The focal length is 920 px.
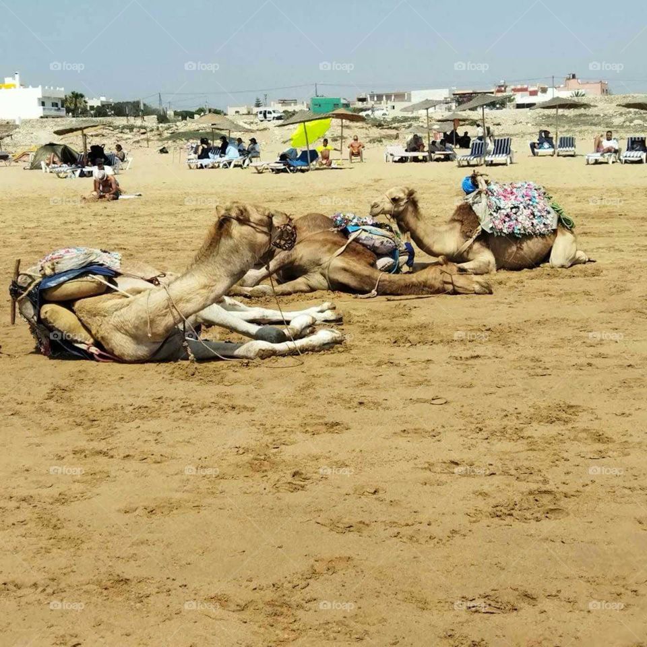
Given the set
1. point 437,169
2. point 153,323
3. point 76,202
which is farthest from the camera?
point 437,169

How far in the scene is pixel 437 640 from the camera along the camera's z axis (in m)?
3.85

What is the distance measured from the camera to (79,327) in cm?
784

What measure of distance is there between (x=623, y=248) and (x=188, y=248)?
257 inches

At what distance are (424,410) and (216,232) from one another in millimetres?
2109

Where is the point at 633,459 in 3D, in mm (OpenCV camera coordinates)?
(1841, 809, 5465)

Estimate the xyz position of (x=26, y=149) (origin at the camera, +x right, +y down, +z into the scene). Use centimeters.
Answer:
(-1704, -1000, 5288)

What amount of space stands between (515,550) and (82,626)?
206cm

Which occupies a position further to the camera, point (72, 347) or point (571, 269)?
point (571, 269)

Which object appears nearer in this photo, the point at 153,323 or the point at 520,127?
the point at 153,323

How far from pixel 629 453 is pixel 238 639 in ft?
9.20

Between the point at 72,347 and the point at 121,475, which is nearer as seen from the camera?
the point at 121,475

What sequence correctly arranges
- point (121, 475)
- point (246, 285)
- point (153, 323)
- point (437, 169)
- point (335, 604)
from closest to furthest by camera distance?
point (335, 604), point (121, 475), point (153, 323), point (246, 285), point (437, 169)

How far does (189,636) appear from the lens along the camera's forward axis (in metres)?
3.94

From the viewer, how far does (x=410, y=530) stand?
4.75 meters

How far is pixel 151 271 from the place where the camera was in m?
8.26

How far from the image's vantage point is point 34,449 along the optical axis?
6105 millimetres

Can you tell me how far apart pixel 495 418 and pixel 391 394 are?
912mm

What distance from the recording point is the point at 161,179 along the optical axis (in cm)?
3122

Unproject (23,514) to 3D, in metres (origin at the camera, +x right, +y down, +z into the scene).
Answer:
(-1.67, 1.06, 5.13)

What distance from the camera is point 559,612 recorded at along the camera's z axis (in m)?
3.99

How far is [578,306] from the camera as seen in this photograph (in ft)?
31.3

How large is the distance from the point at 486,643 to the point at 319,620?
724 millimetres
